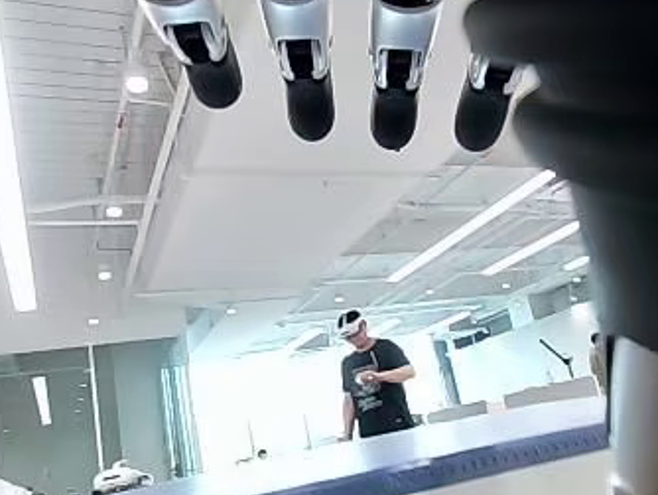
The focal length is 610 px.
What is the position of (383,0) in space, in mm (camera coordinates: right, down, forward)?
(14, -62, 159)

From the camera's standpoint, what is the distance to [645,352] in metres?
0.07

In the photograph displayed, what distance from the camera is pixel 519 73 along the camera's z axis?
169mm

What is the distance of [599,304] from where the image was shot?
0.251 feet

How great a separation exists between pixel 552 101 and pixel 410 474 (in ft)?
0.25

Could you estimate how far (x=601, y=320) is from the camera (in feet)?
0.25

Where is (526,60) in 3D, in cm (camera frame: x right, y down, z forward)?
(2.1, -1.9, 6.5)

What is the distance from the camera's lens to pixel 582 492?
11.8 cm

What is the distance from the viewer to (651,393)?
0.239 ft

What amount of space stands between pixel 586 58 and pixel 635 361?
1.48 inches

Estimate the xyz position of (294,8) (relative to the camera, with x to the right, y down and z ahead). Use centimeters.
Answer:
(-0.9, -6.2, 16.5)

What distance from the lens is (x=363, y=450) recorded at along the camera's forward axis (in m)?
0.17

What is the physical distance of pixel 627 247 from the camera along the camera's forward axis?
0.07m

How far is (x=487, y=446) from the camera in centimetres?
12.0
